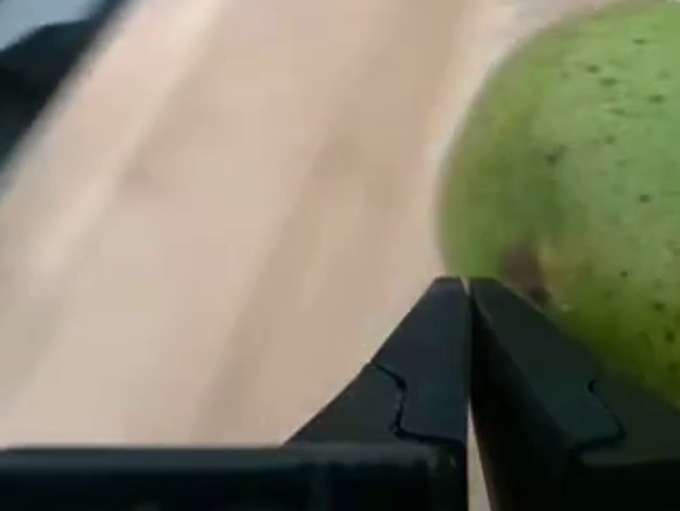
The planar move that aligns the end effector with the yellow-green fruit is 3.0 centimetres right and 2.2 centimetres up.
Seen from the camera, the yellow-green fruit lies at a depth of 9.8 centimetres.
